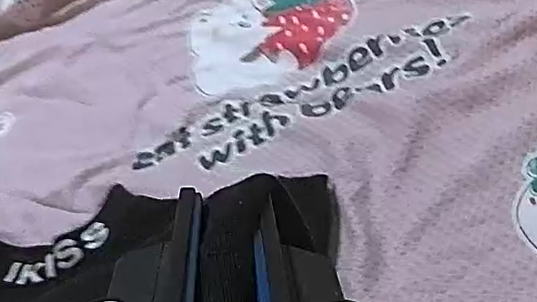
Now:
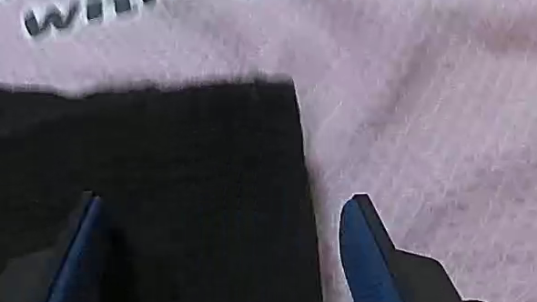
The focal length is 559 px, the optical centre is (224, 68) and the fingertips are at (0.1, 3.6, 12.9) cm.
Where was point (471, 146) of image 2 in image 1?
[452, 167]
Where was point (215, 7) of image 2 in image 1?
[308, 128]
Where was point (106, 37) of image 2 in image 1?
[251, 159]
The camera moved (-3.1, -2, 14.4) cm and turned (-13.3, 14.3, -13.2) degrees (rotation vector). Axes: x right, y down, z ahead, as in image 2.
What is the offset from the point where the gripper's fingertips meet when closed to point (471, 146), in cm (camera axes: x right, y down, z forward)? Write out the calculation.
Same point in image 1: (452, 167)
Lens distortion: large, but it mostly cancels out here
With the camera's turn undone = (452, 167) rotated by (13.3, -14.3, 13.2) degrees = (288, 65)
Parallax in x = 288 - 471 = -183 px
Pixels from centre = 288 - 224 = 64 px
Depth = (focal length * move right - pixels from centre * move ahead) / parallax = (559 * (-3.1) - 64 * 14.4) / (-183) = (-1732.9 - 921.6) / (-183) = -2654.5 / (-183) = 14.5 cm
Right of the camera ~ 6.9 cm
Down from the camera ~ 2.2 cm
Offset = (right, down, depth) - fingertips = (6.9, 2.2, 14.5) - (0.1, 3.6, 12.9) = (6.8, -1.4, 1.6) cm
Is that point where the fingertips would close? no
